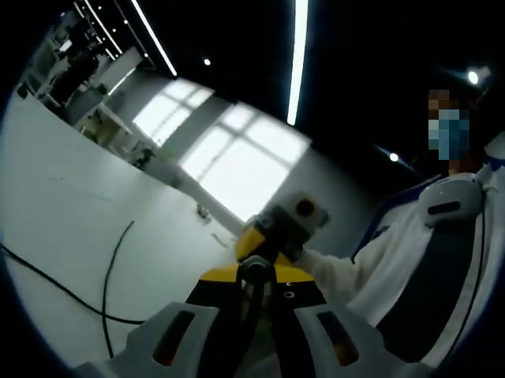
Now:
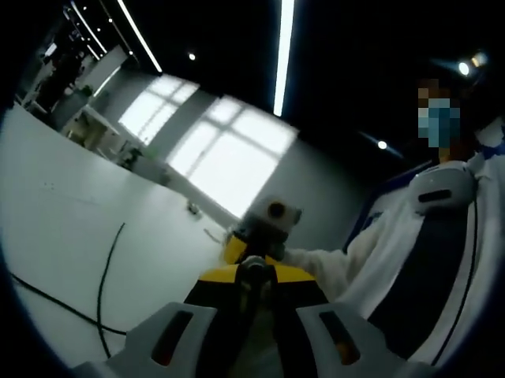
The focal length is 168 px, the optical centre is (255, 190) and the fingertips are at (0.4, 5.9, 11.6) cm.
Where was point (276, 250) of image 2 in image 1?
[291, 250]
